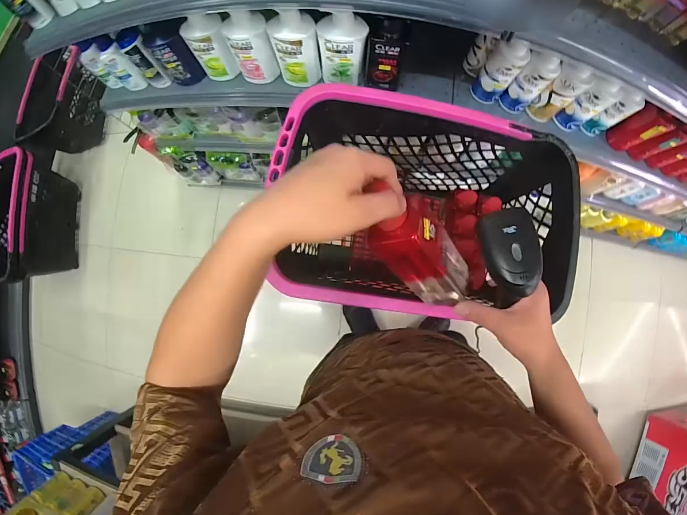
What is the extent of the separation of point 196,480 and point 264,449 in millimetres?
61

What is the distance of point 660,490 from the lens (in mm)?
952

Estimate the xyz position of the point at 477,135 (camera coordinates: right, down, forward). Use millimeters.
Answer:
(257, -246, 633)

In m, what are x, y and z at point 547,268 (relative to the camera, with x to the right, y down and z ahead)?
(0.400, 0.019, 0.613)

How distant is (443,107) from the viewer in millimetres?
574

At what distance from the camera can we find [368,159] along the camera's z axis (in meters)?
0.307

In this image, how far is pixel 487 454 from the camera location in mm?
222

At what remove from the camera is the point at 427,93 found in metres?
0.677

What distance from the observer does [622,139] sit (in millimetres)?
624

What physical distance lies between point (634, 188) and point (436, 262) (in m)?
1.005

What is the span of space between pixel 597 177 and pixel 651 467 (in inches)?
66.15

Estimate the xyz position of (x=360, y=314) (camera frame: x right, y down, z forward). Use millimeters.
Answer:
(67, 224, 1378)

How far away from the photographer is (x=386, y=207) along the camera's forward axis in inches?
11.86

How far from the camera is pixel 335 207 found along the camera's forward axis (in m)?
0.291

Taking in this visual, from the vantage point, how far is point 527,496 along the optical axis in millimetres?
177
